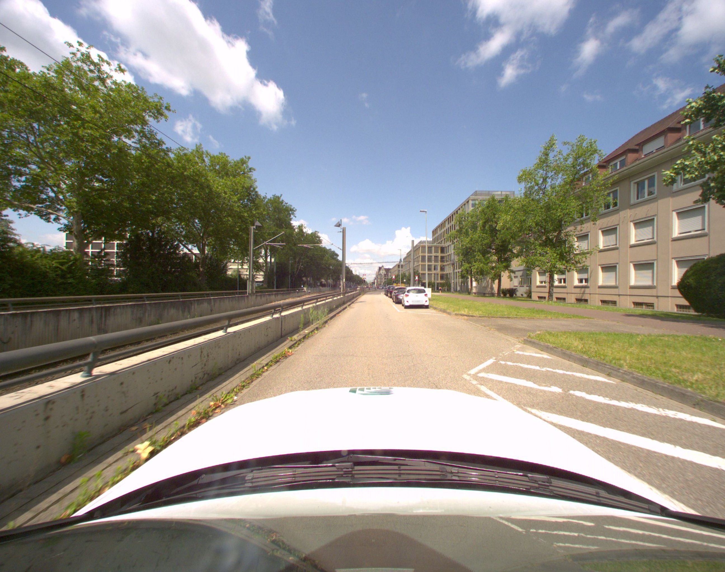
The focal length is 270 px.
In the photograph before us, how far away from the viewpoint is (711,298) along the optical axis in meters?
14.3

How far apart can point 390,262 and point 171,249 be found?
3940 centimetres

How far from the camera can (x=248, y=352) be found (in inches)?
219

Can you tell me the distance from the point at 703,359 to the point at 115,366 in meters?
9.39

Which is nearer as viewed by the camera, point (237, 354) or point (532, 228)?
point (237, 354)

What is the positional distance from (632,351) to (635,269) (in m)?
25.5

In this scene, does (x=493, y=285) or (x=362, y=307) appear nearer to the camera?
(x=362, y=307)

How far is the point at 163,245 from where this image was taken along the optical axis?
91.0 feet

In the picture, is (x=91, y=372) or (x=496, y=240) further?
(x=496, y=240)

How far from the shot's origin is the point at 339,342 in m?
7.54

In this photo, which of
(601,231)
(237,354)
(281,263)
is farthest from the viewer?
(281,263)

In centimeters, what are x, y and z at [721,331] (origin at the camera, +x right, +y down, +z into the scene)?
(1196, 158, 917)

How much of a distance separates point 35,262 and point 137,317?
12123mm

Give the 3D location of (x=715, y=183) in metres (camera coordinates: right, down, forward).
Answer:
(12.16, -3.46, 9.47)

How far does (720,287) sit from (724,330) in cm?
755

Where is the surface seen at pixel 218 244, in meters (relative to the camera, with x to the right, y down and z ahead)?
(-22.68, -6.06, 41.32)

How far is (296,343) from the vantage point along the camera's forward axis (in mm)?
7174

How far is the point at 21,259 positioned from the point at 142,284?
887 centimetres

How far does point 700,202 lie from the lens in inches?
405

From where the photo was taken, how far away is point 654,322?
37.7 ft

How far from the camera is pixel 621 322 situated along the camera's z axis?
11.6m

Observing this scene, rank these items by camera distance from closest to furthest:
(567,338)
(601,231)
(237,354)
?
1. (237,354)
2. (567,338)
3. (601,231)

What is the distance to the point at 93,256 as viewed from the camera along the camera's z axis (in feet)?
68.3
